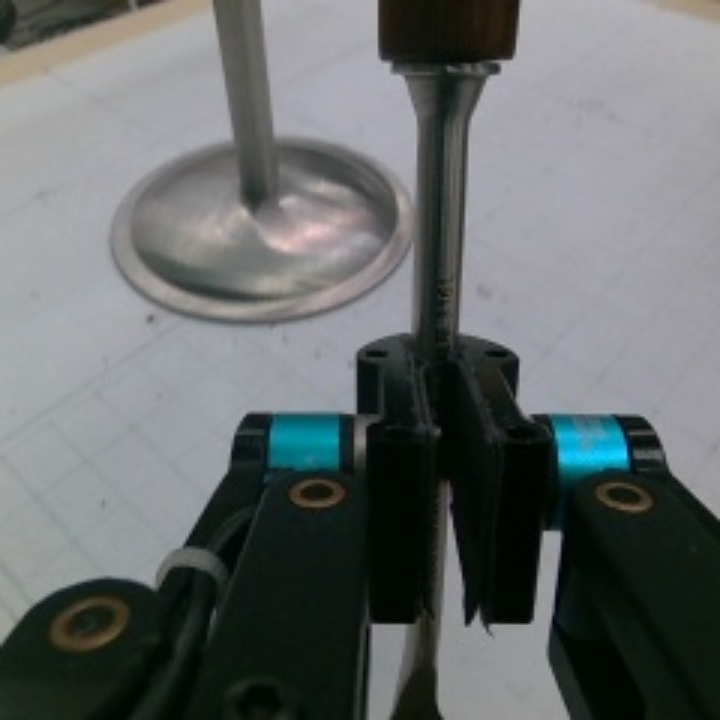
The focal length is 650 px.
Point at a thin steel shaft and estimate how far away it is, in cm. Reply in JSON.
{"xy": [445, 85], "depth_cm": 8.6}
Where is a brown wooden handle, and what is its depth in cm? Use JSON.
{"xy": [433, 31], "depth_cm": 8.3}
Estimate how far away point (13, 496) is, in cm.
22.3
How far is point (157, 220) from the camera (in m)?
0.318
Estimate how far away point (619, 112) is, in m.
0.406
